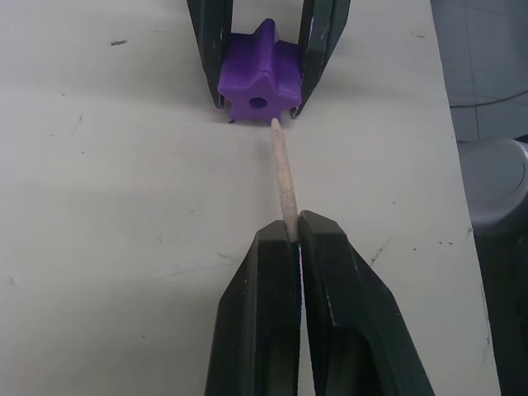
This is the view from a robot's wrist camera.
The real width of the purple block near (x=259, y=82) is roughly 0.030 meters.
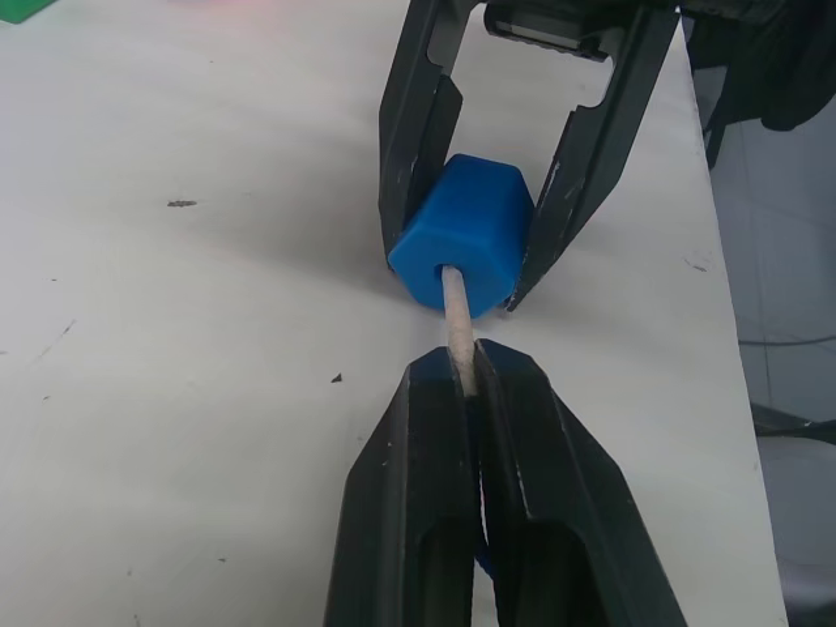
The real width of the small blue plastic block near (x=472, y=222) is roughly 0.026 meters.
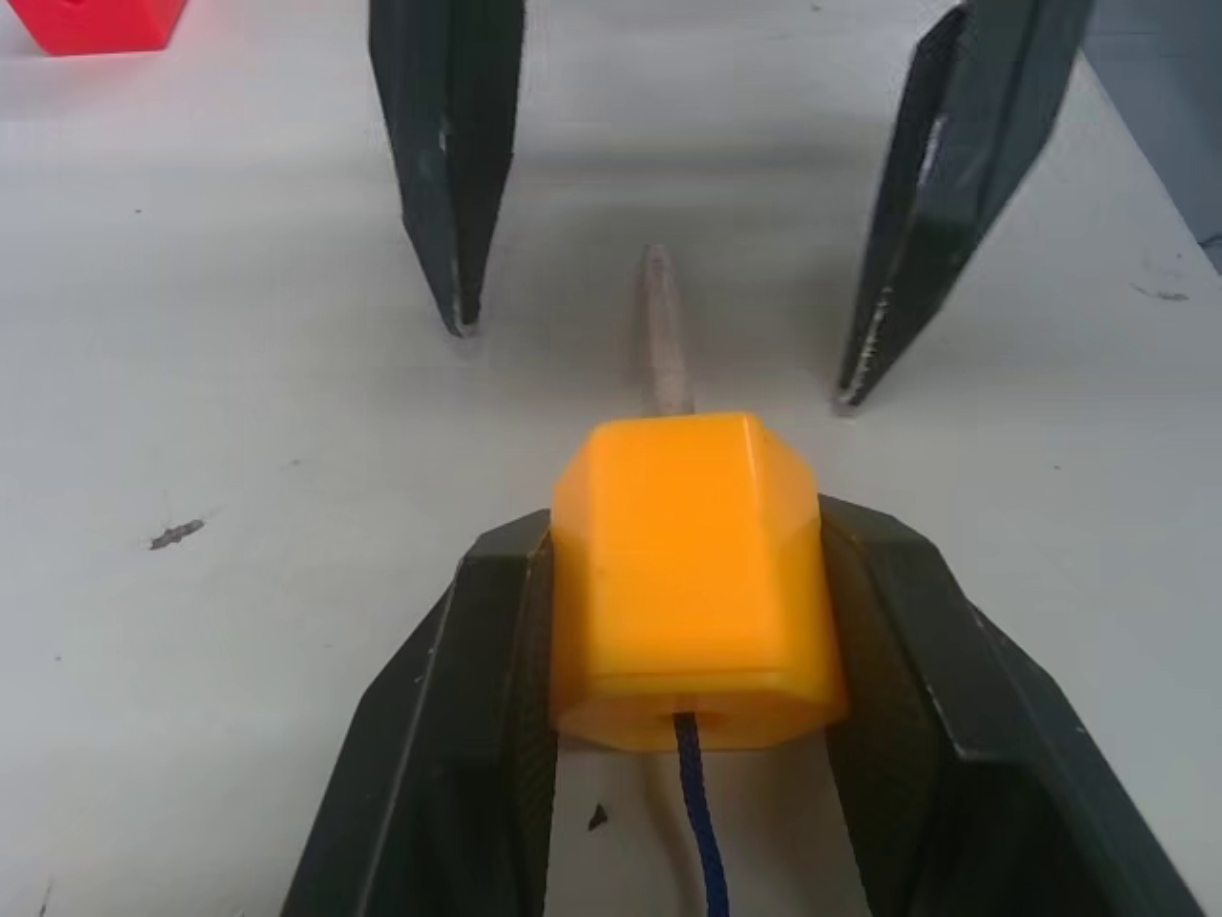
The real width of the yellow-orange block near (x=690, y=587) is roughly 0.029 meters.
